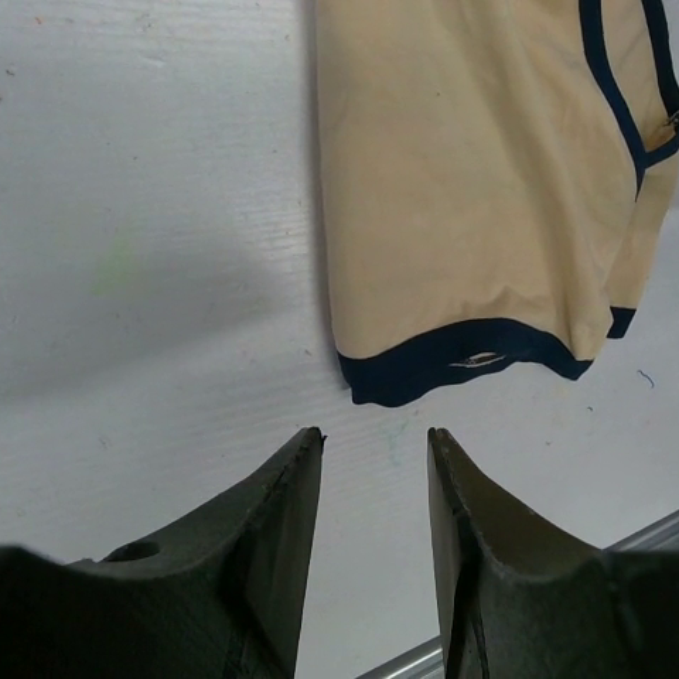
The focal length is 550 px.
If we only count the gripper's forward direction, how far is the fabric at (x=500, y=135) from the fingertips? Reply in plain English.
Moving straight along its axis, the tool tip reaches the level of the fabric after 4.5 inches.
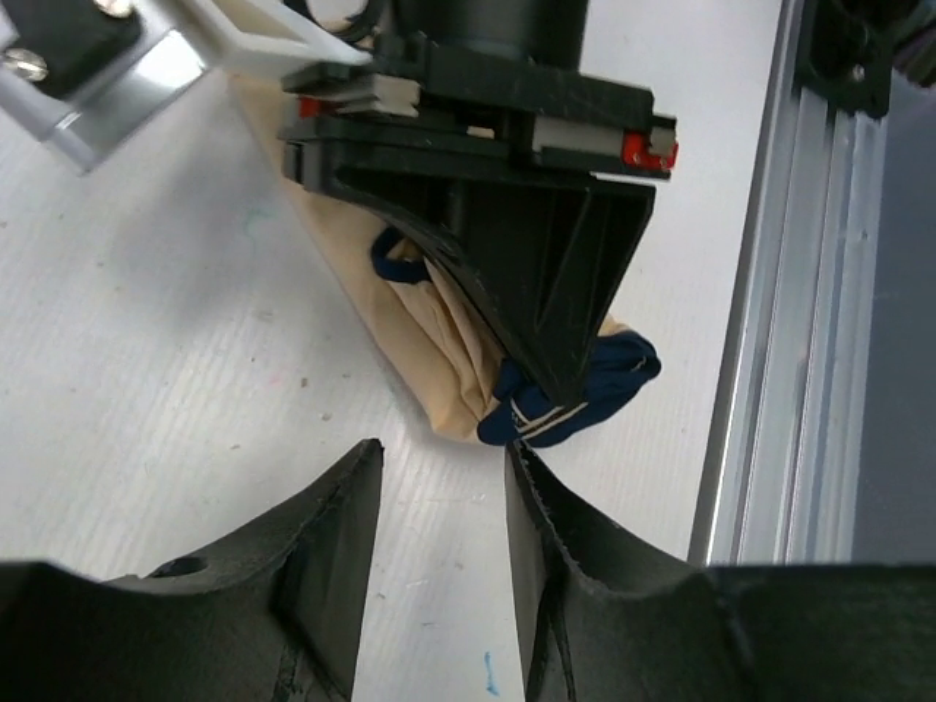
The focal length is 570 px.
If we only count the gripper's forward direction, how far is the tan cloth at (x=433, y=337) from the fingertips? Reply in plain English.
Moving straight along its axis, the tool tip reaches the level of the tan cloth after 2.8 inches.
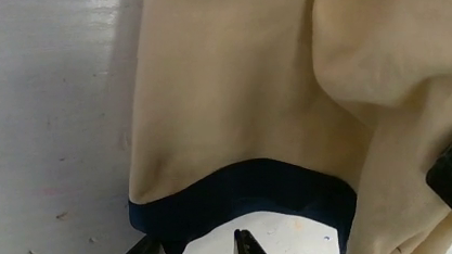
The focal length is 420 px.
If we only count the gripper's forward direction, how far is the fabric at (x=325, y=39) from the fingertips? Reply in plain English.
Moving straight along its axis, the tool tip reaches the level of the fabric at (x=325, y=39) after 0.6 inches.
